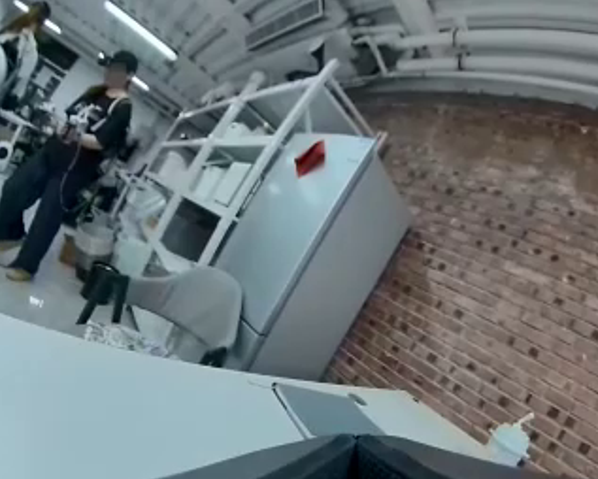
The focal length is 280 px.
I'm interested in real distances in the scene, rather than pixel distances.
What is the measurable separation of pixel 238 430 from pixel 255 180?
127.5 centimetres

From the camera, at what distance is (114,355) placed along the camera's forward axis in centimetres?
36.8

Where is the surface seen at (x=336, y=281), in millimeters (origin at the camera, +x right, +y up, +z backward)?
(164, -185, -1239)

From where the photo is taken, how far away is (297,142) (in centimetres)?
143.1

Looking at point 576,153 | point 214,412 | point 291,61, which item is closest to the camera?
point 214,412

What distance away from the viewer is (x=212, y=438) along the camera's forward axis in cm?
30.5

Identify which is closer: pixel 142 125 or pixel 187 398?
pixel 187 398

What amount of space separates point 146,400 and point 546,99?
2.245 metres

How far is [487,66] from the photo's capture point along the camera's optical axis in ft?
4.595

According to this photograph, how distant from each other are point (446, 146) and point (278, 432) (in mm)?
1814

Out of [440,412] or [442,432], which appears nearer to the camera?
[442,432]

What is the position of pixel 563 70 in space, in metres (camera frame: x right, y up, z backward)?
(1.312, 0.987, -1.058)

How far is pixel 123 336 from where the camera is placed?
35.35 inches

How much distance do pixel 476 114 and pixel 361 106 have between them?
103.8cm

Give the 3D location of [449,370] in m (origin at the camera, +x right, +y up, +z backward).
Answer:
(0.664, -0.572, -1.057)

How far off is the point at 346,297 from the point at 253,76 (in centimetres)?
211.4

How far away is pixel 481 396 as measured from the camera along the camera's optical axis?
0.914 m

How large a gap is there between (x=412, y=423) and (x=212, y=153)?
7.600 ft

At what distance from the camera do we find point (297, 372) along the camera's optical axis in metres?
1.256

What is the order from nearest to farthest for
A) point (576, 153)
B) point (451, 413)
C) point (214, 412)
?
1. point (214, 412)
2. point (451, 413)
3. point (576, 153)

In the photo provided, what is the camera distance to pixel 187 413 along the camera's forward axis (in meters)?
0.330

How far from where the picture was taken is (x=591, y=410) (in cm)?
60.5
